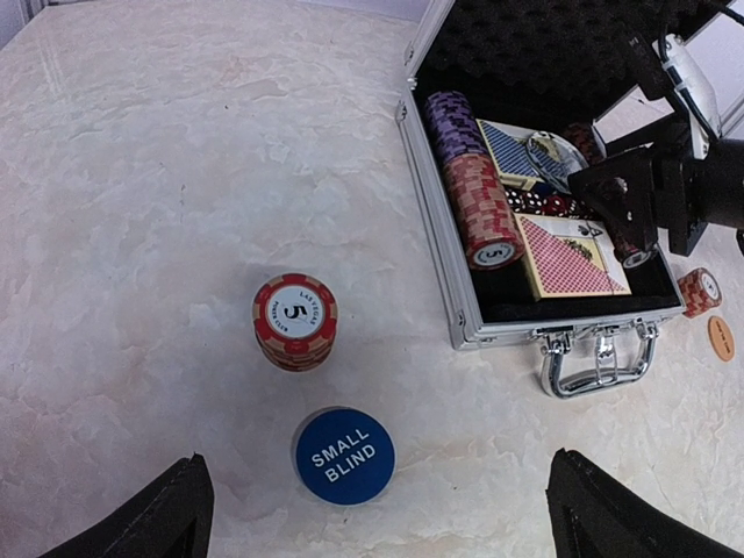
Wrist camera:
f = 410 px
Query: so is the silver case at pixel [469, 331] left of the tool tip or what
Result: nope
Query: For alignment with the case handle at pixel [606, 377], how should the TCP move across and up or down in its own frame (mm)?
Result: right 152 mm and down 74 mm
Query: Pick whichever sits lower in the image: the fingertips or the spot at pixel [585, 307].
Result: the fingertips
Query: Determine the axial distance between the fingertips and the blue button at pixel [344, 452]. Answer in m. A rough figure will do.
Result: 0.07 m
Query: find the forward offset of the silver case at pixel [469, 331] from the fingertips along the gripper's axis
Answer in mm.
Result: 120 mm
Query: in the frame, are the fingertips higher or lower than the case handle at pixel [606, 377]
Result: lower
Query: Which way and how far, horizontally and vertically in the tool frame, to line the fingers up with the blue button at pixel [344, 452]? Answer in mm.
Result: left 15 mm and down 72 mm
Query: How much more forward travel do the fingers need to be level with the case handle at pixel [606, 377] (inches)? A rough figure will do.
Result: 5 in
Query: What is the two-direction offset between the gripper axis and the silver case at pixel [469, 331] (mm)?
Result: right 51 mm and down 34 mm
